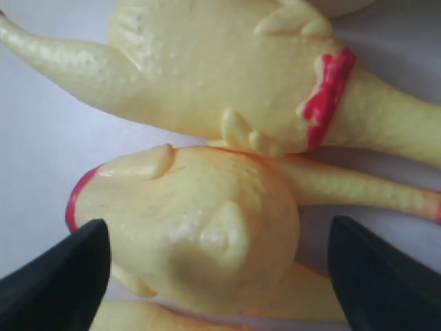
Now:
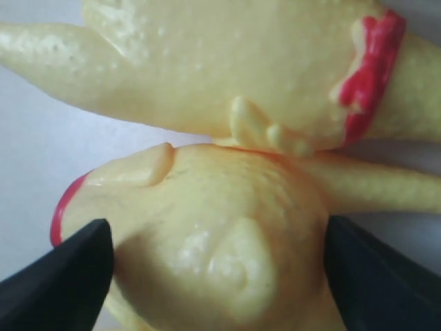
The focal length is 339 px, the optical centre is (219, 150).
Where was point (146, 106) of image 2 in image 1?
[156, 111]
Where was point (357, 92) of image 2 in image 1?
[315, 110]
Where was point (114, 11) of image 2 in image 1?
[135, 36]
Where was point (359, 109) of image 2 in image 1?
[316, 123]
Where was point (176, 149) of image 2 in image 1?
[176, 150]
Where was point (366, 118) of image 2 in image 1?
[322, 129]
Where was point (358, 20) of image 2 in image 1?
[319, 56]
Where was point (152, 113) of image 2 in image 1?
[160, 117]
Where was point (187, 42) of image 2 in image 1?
[192, 64]
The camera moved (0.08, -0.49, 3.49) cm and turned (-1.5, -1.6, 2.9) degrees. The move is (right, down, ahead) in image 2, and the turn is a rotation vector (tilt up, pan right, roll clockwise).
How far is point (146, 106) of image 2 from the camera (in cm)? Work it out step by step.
In image 1: (156, 111)
Lens distortion: small
With the camera's turn undone = (156, 111) rotated by (1.5, 1.6, -2.9) degrees = (163, 105)
Parallax in x = 163 - 146 = 17 px
Pixels from centre = 163 - 219 = -56 px
Depth = (focal length × move right - pixels from centre × move ahead) / parallax = (339 × 0.08 - (-56) × 3.49) / 17 = (27.12 - (-195.44)) / 17 = 222.56 / 17 = 13.1 cm
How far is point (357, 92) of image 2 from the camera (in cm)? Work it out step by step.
In image 1: (315, 110)
Lens distortion: small
With the camera's turn undone = (315, 110) rotated by (1.5, 1.6, -2.9) degrees = (323, 95)
Parallax in x = 323 - 357 = -34 px
Pixels from centre = 323 - 219 = 104 px
Depth = (focal length × move right - pixels from centre × move ahead) / parallax = (339 × 0.08 - 104 × 3.49) / (-34) = (27.12 - 362.96) / (-34) = -335.84 / (-34) = 9.9 cm
